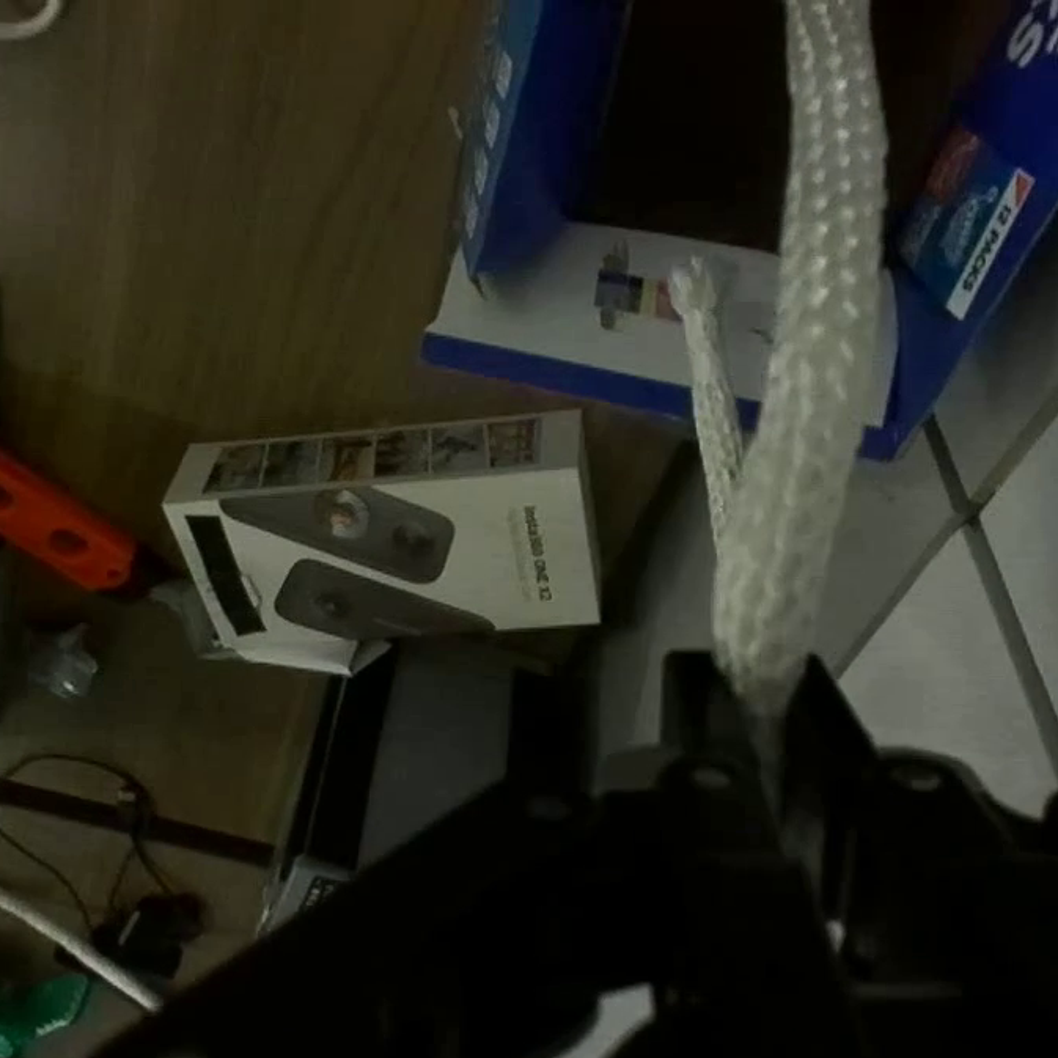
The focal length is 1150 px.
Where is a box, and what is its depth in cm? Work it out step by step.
Position in the image: (390, 532)
Edges: (190, 567), (592, 529)
Size in the image = sqrt((592 - 190)**2 + (567 - 529)**2) = 404 px
Actual size ~ 23.0 cm
Depth = focal length * actual size / size in the image = 1150 * 23.0 / 404 = 65.5 cm
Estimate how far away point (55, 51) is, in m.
0.536
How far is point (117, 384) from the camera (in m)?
0.652
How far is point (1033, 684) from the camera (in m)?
0.335
